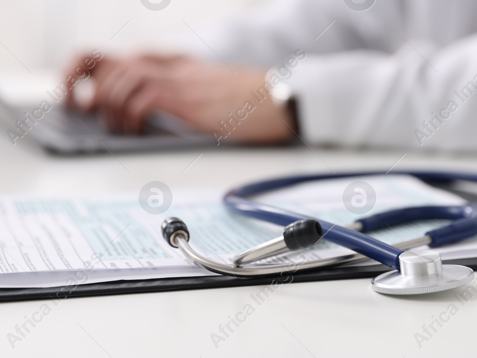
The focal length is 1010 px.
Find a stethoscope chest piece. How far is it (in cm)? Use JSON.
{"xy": [422, 275], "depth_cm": 41.6}
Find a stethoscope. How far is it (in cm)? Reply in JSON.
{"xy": [354, 236], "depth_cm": 44.3}
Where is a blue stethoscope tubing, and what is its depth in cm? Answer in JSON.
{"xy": [395, 217], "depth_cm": 50.9}
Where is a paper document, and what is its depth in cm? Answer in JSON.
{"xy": [141, 240], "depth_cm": 48.2}
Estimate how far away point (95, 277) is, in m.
0.43
